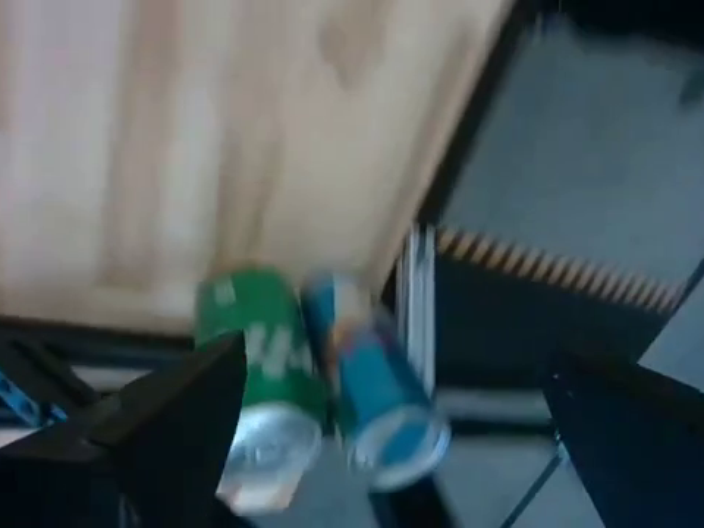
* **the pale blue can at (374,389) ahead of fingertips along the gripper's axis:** 10.5cm
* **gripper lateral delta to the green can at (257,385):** Left: 5.5cm
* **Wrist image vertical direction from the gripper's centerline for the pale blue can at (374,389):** Down
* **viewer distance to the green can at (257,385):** 22.5cm
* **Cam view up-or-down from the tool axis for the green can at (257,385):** Down
